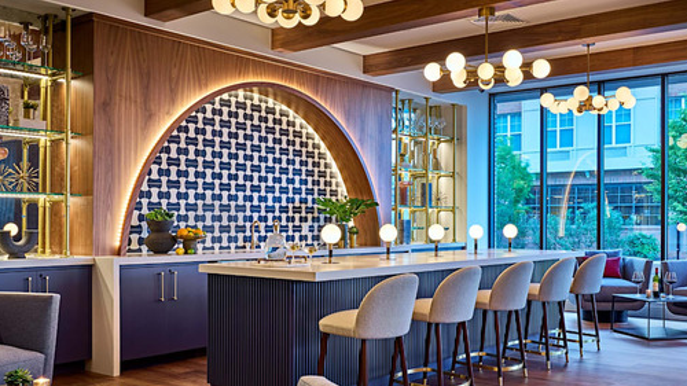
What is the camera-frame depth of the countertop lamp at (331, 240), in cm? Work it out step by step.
Opposite edges: (322, 227), (332, 261)
Real size parallel to the image plane ≈ 24.0 cm
Size in the image = sqrt((332 - 322)^2 + (261 - 227)^2) = 35 px
Focal length ≈ 720 px
Distance = focal length * real size / size in the image = 720 * 24.0 / 35 = 493.7 cm
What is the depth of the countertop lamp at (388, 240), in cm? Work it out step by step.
Opposite edges: (381, 225), (390, 257)
Real size parallel to the image plane ≈ 26.3 cm
Size in the image = sqrt((390 - 381)^2 + (257 - 225)^2) = 33 px
Distance = focal length * real size / size in the image = 720 * 26.3 / 33 = 573.8 cm
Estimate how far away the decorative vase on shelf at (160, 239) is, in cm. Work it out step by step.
Opposite edges: (160, 220), (160, 254)
Real size parallel to the image plane ≈ 28.8 cm
Size in the image = 254 - 220 = 34 px
Distance = focal length * real size / size in the image = 720 * 28.8 / 34 = 609.9 cm
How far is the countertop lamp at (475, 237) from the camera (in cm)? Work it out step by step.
Opposite edges: (480, 225), (474, 253)
Real size parallel to the image plane ≈ 26.7 cm
Size in the image = sqrt((480 - 474)^2 + (253 - 225)^2) = 29 px
Distance = focal length * real size / size in the image = 720 * 26.7 / 29 = 662.9 cm
